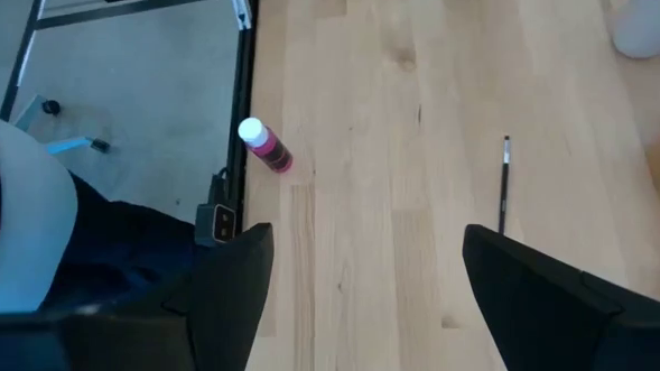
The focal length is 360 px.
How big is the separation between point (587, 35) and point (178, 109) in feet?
5.051

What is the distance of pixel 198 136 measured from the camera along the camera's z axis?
60.91 inches

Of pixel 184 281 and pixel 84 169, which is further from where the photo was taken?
pixel 84 169

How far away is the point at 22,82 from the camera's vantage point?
1.864 m

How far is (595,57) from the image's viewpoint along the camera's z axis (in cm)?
43.4

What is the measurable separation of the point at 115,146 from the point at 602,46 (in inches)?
68.70

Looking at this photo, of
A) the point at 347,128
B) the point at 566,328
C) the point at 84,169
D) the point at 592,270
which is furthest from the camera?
the point at 84,169

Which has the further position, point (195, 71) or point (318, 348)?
point (195, 71)

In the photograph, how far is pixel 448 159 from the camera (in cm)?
43.8

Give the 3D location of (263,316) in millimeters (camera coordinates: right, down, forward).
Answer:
(-77, 154, 432)

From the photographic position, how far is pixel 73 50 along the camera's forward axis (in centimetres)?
186.0

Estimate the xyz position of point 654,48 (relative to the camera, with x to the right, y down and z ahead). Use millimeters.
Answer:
(371, -156, 400)

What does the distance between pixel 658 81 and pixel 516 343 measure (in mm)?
500

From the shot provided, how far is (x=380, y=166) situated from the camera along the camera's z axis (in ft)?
1.488

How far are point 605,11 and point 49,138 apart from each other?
6.845 feet

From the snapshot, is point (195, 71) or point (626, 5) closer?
point (626, 5)

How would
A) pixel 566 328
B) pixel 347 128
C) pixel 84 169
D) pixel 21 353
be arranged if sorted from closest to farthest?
1. pixel 21 353
2. pixel 566 328
3. pixel 347 128
4. pixel 84 169

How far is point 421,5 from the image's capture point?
1.674 ft

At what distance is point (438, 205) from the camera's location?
0.424 m

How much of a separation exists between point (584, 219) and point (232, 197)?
1.355 ft

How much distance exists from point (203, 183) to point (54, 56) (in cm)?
119.1

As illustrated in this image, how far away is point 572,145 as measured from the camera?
1.348 ft

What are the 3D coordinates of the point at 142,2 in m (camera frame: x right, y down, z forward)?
(-0.965, -0.942, 1.864)
